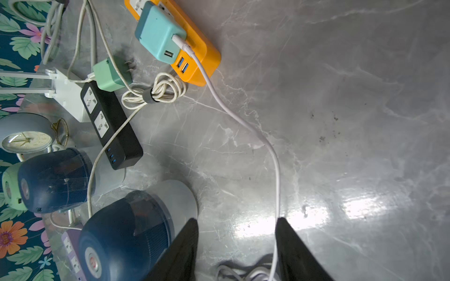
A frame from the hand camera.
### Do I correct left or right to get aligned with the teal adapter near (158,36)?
Left.

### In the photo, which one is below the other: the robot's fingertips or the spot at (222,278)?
The spot at (222,278).

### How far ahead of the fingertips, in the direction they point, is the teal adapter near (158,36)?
13.0cm.

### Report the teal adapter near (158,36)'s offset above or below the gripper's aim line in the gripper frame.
10.2cm up.

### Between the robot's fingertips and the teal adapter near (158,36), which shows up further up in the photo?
The teal adapter near (158,36).

